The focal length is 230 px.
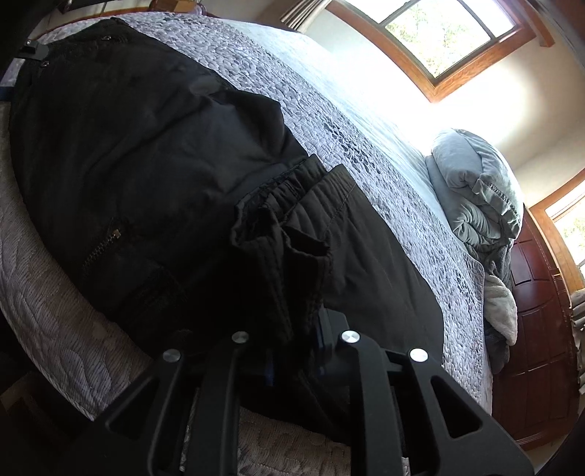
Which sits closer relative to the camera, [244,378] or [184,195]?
[244,378]

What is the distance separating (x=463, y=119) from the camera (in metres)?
1.41

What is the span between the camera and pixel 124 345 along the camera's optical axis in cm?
9.4

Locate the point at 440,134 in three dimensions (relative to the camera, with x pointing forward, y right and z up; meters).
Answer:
(1.085, 0.925, 0.663)

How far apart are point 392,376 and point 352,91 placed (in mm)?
1179

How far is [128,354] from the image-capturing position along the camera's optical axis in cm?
9.3

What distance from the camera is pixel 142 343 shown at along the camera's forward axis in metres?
0.10

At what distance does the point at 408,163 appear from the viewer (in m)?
0.85

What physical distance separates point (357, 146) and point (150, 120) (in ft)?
1.57

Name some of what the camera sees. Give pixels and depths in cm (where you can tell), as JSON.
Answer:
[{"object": "dark wooden headboard", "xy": [538, 329]}, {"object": "grey rolled duvet", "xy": [475, 190], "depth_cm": 74.3}, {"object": "pants", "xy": [281, 238]}]

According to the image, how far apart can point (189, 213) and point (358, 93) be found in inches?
47.33

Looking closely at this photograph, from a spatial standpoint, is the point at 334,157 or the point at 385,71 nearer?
the point at 334,157

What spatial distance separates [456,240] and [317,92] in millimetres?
811

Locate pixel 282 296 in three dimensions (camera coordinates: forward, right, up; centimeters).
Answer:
(9.1, -0.5, -2.4)

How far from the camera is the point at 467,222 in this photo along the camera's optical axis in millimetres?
829

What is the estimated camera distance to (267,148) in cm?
20.3

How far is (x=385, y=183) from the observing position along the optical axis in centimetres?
49.3
